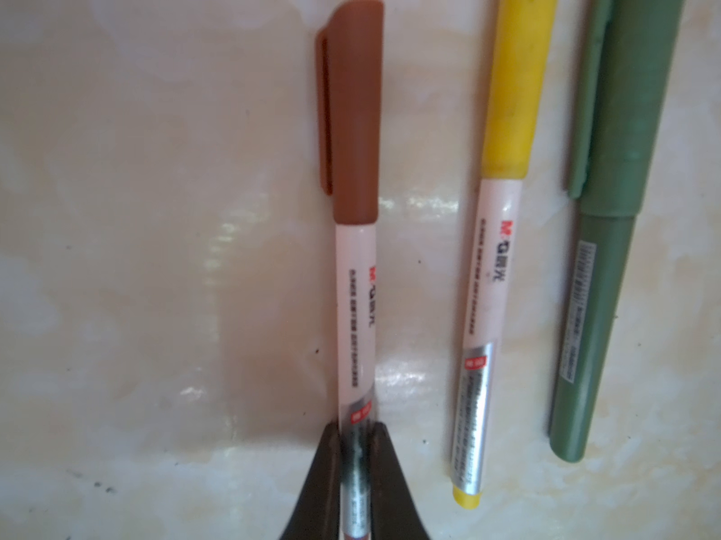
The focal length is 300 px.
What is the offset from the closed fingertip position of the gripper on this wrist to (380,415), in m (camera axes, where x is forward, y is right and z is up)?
(0.004, 0.009, 0.005)

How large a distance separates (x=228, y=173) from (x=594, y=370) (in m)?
0.118

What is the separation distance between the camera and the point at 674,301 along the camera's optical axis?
107mm

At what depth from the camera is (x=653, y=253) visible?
10.0 centimetres

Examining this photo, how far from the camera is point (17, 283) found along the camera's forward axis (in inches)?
2.79

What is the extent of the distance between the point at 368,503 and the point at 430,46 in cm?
12.1

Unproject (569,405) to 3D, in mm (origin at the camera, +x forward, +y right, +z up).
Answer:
(101, 68, -41)

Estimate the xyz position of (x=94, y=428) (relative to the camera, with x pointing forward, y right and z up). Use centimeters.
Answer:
(8.4, -7.5, -4.2)

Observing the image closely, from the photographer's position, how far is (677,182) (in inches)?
3.70

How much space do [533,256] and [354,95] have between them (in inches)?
2.68

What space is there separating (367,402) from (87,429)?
0.079m

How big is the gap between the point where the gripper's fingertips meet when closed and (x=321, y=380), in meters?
0.020

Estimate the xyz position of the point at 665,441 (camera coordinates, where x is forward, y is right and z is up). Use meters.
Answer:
(0.126, 0.122, -0.064)

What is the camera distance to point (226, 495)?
9.7cm

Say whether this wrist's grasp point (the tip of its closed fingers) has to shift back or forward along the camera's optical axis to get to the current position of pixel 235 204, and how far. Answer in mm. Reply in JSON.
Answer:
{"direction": "back", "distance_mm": 21}

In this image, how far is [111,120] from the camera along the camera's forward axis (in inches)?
2.57

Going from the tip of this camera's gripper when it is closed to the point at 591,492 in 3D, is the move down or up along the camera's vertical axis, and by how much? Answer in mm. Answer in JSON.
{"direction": "down", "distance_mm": 35}

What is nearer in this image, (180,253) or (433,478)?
(180,253)

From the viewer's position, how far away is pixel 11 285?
0.071 m

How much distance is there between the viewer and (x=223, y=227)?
7.5cm

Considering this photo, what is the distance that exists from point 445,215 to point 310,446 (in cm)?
7.9

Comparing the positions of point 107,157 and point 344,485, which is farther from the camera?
point 344,485

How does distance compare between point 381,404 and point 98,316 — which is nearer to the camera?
point 98,316

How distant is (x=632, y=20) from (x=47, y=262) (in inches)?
5.75

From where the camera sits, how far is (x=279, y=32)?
0.066 m
